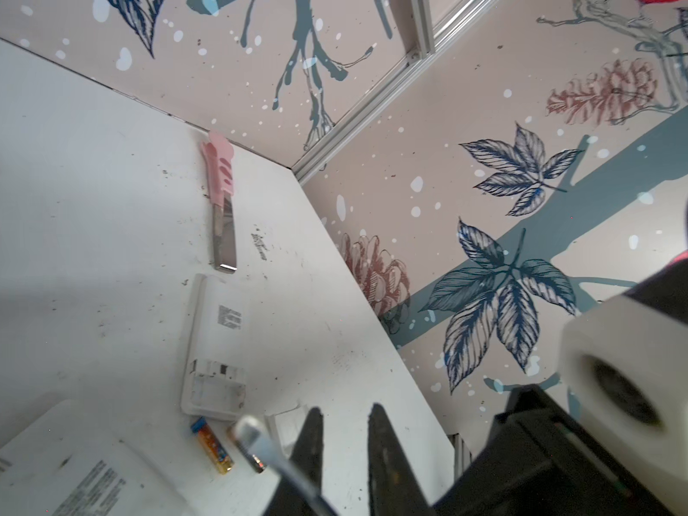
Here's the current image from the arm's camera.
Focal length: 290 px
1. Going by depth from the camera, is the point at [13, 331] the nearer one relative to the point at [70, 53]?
yep
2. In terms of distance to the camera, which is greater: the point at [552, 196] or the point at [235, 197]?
the point at [552, 196]
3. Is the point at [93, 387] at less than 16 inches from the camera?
yep
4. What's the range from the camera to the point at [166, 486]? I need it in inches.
about 7.1 inches
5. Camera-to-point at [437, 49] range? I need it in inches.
about 25.8 inches
